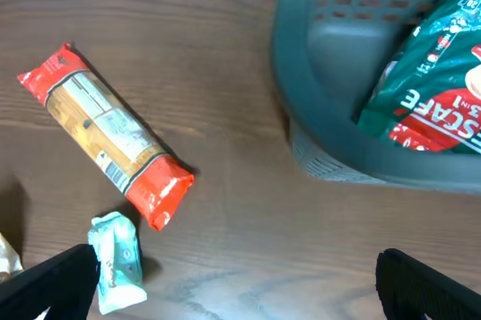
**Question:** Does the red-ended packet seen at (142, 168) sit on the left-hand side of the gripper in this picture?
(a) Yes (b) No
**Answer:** a

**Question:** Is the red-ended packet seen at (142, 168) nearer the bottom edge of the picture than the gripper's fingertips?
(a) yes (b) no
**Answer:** b

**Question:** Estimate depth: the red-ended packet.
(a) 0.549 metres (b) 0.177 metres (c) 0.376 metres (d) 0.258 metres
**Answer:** c

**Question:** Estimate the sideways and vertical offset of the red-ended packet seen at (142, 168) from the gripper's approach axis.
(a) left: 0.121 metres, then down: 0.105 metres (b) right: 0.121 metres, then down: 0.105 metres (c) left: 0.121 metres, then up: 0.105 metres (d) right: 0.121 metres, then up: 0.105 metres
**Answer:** a

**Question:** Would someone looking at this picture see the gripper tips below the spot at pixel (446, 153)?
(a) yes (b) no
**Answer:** a

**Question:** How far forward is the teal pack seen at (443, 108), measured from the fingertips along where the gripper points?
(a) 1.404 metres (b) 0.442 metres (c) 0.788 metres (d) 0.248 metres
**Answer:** d

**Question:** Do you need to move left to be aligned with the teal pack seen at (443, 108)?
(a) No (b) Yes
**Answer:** a

